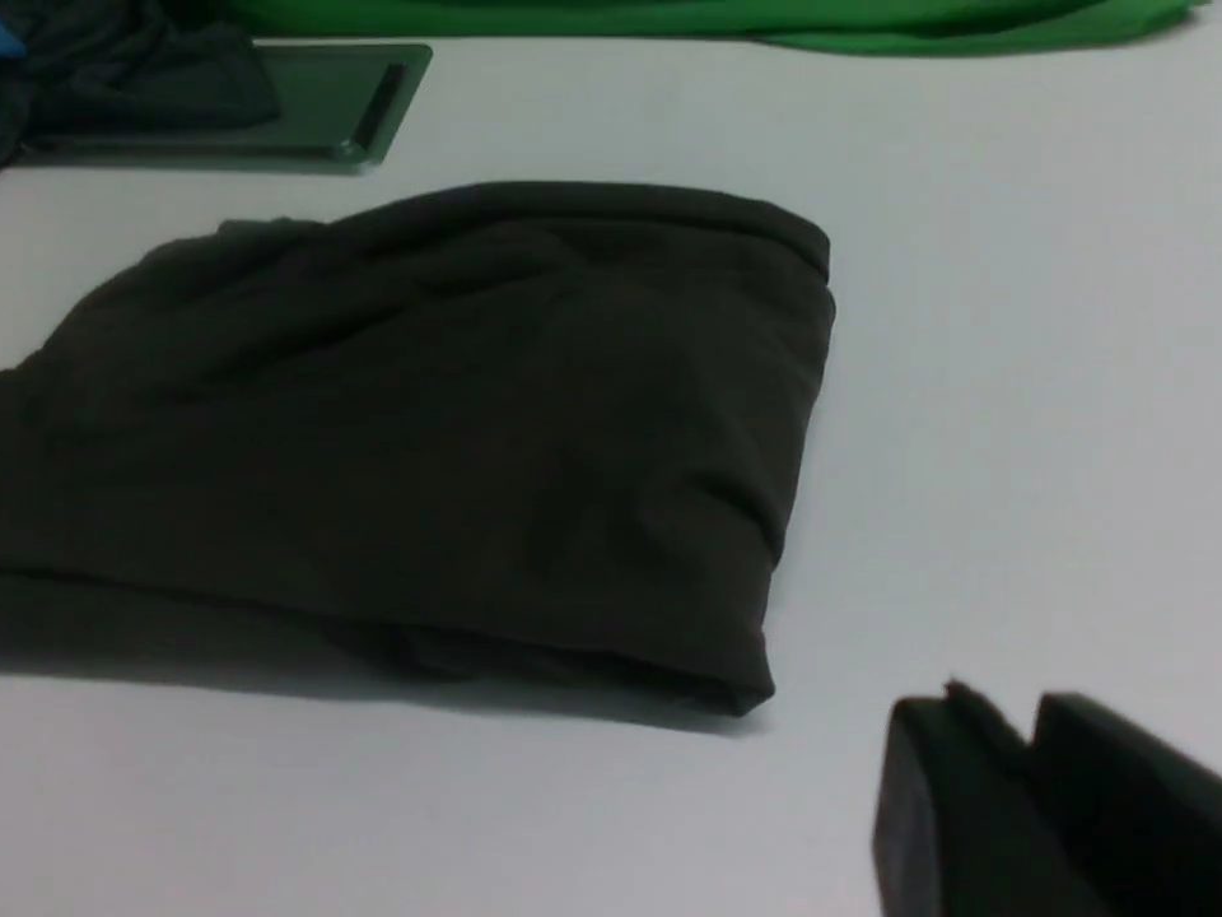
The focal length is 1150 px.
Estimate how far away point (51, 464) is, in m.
0.413
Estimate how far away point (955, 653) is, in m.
0.368
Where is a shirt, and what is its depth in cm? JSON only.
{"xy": [415, 434], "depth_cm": 39.4}
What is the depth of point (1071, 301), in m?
0.457
